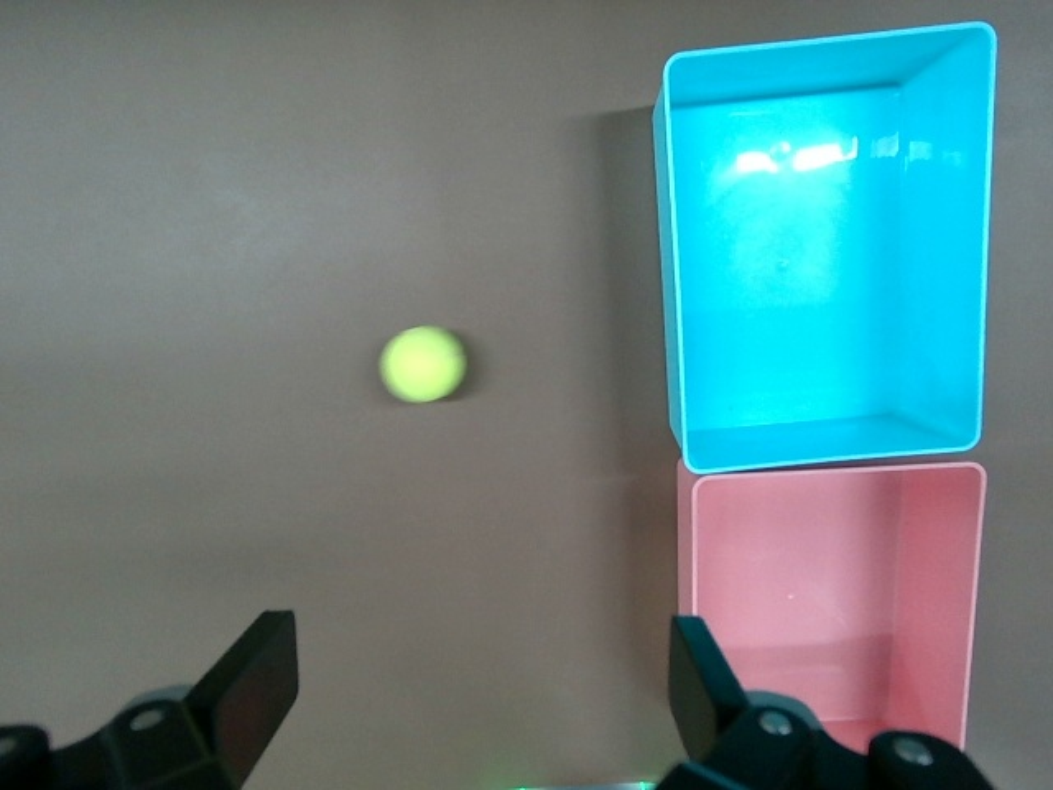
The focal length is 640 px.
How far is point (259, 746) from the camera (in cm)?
13.1
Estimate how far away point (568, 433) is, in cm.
61.5
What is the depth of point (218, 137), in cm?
56.9
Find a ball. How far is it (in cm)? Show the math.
Position in the image: (422, 361)
Endpoints: (422, 326), (422, 402)
Size in pixels = 402 - 326 = 76 px
Actual size ~ 6.8 cm
Depth = focal length * actual size / size in pixels = 640 * 6.8 / 76 = 57.3 cm
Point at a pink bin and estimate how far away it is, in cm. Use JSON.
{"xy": [828, 576], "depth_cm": 63.7}
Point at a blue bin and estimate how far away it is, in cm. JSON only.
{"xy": [825, 163], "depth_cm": 56.8}
